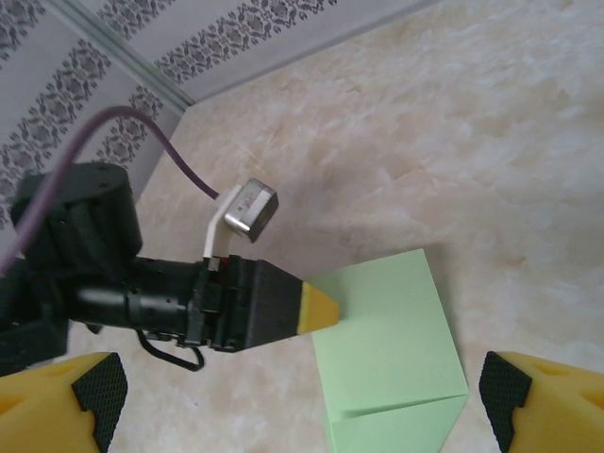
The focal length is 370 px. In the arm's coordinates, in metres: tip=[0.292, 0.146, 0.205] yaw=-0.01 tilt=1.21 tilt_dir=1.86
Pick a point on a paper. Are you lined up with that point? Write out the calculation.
Paper: pixel (394, 387)
Going straight down, the gripper lands at: (506, 449)
Error right in the picture ≈ -0.060 m
Error up in the picture ≈ 0.043 m
Picture right, in the arm's axes = (cos(yaw), sin(yaw)) = (cos(-0.01), sin(-0.01)) = (1.000, -0.010)
Picture up, in the arm's axes = (-sin(yaw), cos(yaw)) = (0.010, 1.000)
Move = error right · picture right + error up · picture up = -0.060 · (1.000, -0.010) + 0.043 · (0.010, 1.000) = (-0.060, 0.044) m
Goal = tip + move = (0.292, 0.146) + (-0.060, 0.044) = (0.232, 0.190) m
Length of the move = √((-0.060)² + 0.044²) = 0.074 m
Lined up (within 0.02 m)? 0.074 ≥ 0.02, so no
